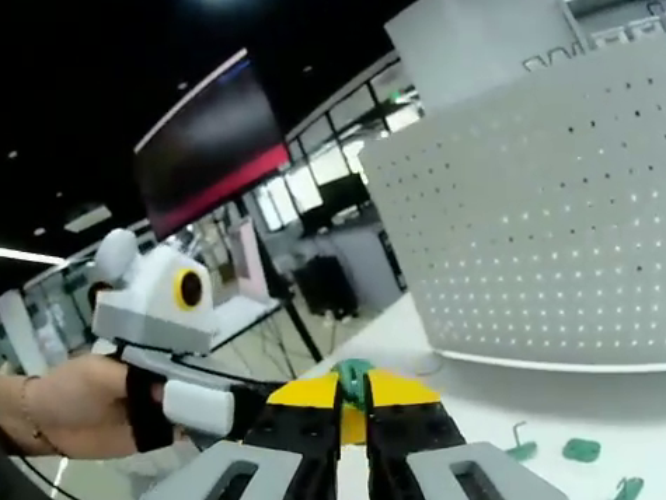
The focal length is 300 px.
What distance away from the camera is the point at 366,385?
0.100 m

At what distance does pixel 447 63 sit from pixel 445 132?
8.817 ft

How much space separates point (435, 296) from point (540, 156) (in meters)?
0.264

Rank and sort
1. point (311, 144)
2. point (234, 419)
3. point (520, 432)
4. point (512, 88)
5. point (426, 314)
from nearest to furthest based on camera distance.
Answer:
point (234, 419), point (512, 88), point (520, 432), point (426, 314), point (311, 144)

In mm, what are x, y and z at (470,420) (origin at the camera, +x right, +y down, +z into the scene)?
(175, 229, 314)

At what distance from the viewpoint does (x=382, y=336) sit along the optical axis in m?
0.638

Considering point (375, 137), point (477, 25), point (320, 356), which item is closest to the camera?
point (320, 356)

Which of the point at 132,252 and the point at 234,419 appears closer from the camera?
the point at 234,419

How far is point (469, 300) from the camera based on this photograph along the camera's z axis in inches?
15.13

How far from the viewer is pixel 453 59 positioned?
2189 millimetres

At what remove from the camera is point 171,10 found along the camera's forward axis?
133.6 cm

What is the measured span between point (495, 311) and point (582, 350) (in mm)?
141

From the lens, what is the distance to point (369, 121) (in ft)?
13.402

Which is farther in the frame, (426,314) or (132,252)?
(426,314)

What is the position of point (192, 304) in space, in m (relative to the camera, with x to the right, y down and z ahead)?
(-0.089, 0.035, 0.171)

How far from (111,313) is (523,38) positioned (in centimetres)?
299.8

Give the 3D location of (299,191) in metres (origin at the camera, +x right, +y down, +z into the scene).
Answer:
(-0.660, -1.137, 5.675)

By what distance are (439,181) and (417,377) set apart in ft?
1.057

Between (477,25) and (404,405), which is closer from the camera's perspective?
(404,405)

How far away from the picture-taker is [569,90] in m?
0.177

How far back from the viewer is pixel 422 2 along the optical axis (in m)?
2.064

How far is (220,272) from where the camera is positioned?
454.8cm

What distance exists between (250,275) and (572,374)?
0.850 metres
